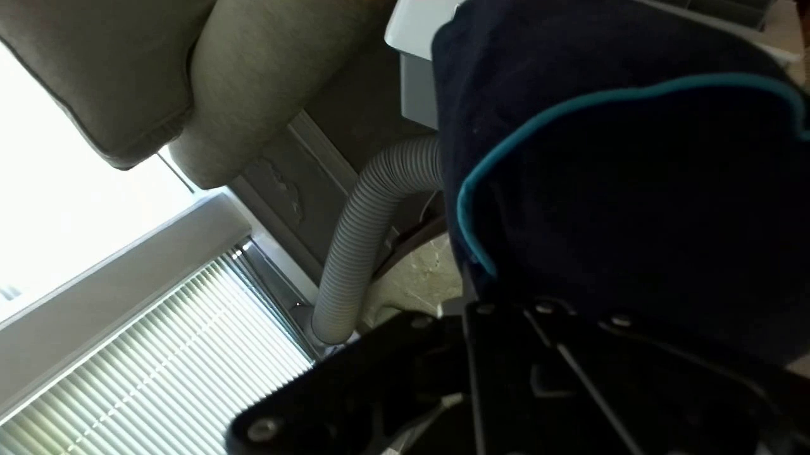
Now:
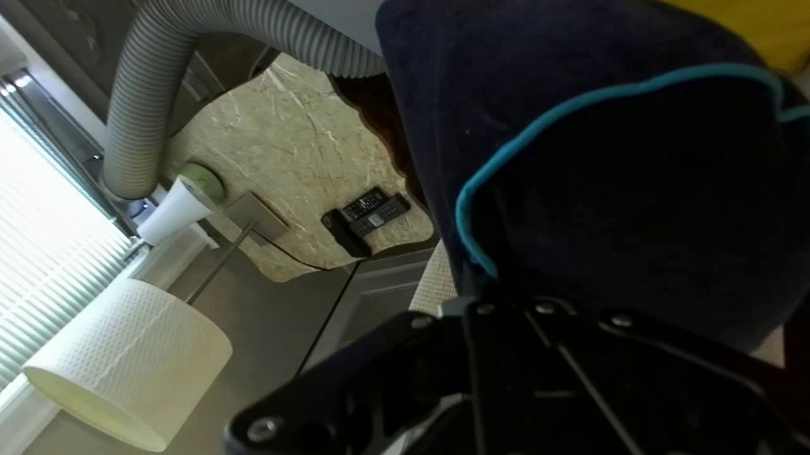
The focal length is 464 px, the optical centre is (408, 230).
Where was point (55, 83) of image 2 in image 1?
[270, 244]
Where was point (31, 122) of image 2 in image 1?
[253, 280]
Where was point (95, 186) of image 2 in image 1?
[301, 334]
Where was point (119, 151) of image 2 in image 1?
[330, 302]
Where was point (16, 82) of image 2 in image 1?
[243, 247]
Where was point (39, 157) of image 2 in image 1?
[257, 310]
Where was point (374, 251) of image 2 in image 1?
hidden
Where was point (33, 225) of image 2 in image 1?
[253, 374]
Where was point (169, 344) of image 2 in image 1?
out of view
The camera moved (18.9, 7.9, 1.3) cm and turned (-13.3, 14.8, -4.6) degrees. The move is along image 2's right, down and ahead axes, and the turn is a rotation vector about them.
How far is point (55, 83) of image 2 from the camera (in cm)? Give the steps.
Same point in image 1: (270, 244)
Lens distortion: small
Without the rotation = (270, 244) rotated by (13.3, -14.8, 4.6) degrees = (123, 111)
Disparity in x = 123 - 55 = 68 px
Pixels from centre = 123 - 408 = -285 px
Depth = (focal length · move right - pixels from centre · move ahead) / disparity = (464 · 18.9 - (-285) · 1.3) / 68 = (8769.6 - (-370.5)) / 68 = 9140.1 / 68 = 134.4 cm
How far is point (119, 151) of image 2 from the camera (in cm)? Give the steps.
Same point in image 1: (330, 302)
Lens distortion: small
Without the rotation = (330, 302) rotated by (13.3, -14.8, 4.6) degrees = (197, 183)
Disparity in x = 197 - 119 = 78 px
Pixels from centre = 197 - 408 = -211 px
Depth = (focal length · move right - pixels from centre · move ahead) / disparity = (464 · 18.9 - (-211) · 1.3) / 78 = (8769.6 - (-274.3)) / 78 = 9043.9 / 78 = 115.9 cm
